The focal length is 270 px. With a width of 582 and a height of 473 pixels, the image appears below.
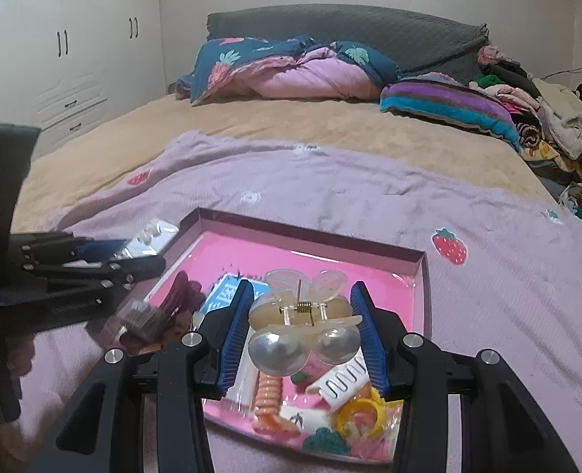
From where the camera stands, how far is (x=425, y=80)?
0.87 meters

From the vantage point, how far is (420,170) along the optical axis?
20.37 inches

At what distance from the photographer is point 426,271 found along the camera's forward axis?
260 millimetres

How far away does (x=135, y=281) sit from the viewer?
0.17 meters

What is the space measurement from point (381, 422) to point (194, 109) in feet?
4.14

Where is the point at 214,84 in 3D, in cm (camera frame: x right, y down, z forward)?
(-36.4, -69.7, 107.6)

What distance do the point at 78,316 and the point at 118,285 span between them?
3.8 centimetres

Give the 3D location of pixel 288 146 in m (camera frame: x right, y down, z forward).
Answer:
(-0.006, -0.199, 0.579)

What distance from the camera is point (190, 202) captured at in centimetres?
41.3

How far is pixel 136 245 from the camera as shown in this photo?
0.654 feet

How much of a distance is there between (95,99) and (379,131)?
7.554 ft

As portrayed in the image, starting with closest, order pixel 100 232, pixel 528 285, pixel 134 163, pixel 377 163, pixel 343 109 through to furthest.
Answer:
pixel 528 285 < pixel 100 232 < pixel 377 163 < pixel 134 163 < pixel 343 109

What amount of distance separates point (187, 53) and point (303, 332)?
2867 mm

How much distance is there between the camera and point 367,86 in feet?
3.36

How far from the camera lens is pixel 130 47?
1718 millimetres

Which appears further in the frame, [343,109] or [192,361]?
[343,109]

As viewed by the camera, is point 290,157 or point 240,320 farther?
point 290,157
